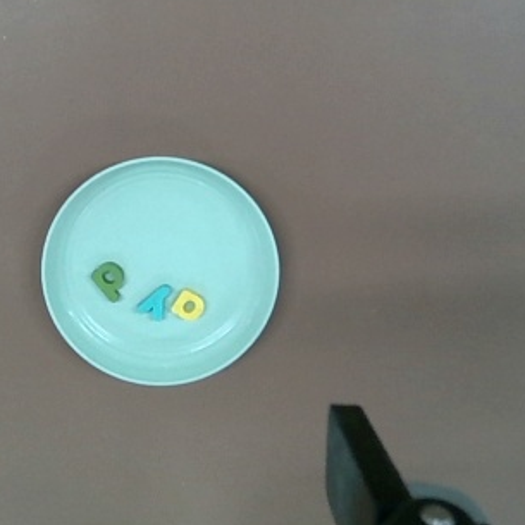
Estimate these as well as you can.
Does the right side of the frame lie nearer to the blue plate near 160,272 than the left side does? Answer in JSON.
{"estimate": "no"}
If the camera pans left, will the blue plate near 160,272 drift toward the middle of the frame? Answer in JSON.
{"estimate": "yes"}
